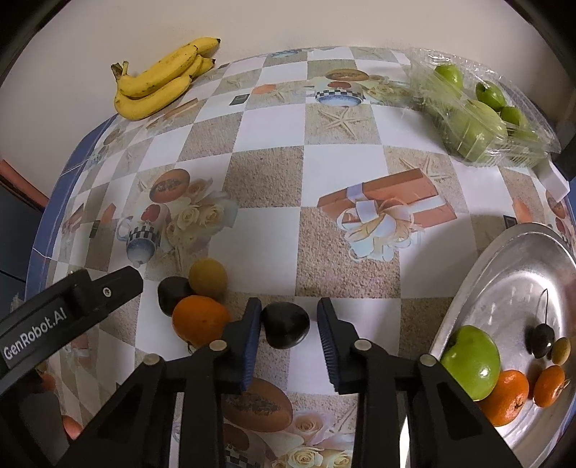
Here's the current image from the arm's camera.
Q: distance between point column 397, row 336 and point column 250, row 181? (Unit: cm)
15.3
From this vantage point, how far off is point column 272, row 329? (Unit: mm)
108
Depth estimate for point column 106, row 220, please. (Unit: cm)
19.8
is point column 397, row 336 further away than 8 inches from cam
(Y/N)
N
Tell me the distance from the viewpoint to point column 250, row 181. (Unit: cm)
16.8
